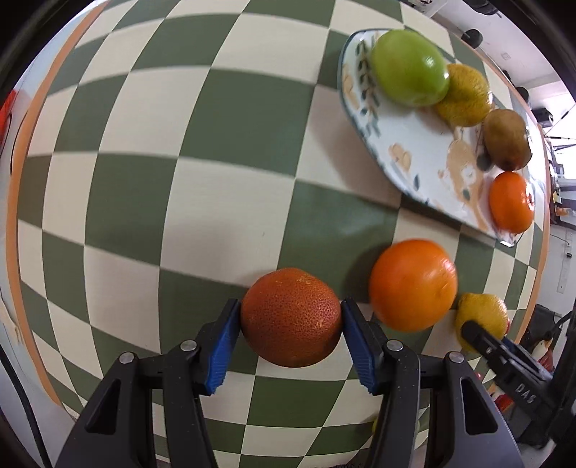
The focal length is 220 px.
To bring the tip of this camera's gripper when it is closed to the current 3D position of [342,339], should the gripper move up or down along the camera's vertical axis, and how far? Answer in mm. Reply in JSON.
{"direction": "down", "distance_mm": 38}

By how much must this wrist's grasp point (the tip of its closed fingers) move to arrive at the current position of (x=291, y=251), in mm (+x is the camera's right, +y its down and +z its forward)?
(2, -30, 11)

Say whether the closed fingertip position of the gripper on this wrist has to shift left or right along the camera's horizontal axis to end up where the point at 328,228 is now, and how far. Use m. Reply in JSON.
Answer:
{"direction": "right", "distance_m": 0.026}

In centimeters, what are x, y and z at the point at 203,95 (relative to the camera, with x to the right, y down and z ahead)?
(-6.0, -10.3, 11.9)

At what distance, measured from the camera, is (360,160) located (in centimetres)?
13.8

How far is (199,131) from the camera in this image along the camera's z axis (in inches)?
4.85

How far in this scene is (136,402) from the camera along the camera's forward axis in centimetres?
4.3

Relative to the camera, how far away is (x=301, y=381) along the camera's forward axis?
0.16 meters

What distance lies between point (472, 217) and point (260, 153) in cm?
17.2

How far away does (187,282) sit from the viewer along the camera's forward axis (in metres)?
0.14

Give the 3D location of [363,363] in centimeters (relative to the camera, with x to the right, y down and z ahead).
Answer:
(2.8, 4.6, 7.2)

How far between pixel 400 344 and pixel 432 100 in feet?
0.48

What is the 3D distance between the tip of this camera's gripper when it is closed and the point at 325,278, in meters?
0.03

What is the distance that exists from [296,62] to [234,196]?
0.11m

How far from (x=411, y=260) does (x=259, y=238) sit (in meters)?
0.09

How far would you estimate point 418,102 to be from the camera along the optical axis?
0.11m

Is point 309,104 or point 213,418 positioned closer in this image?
point 309,104

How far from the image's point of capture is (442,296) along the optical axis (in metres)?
0.11

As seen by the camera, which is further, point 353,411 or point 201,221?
point 353,411

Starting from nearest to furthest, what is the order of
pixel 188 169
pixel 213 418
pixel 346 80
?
pixel 346 80
pixel 188 169
pixel 213 418

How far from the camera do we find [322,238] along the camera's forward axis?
142 mm

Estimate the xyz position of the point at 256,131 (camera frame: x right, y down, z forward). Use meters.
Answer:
(-0.021, -0.072, 0.128)

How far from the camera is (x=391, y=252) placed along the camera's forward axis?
12.3 centimetres

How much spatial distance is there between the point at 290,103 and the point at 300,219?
8.0 centimetres

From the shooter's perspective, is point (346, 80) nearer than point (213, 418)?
Yes

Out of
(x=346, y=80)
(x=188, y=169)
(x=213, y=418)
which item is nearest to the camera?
(x=346, y=80)

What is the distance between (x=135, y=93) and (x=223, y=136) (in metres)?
0.09
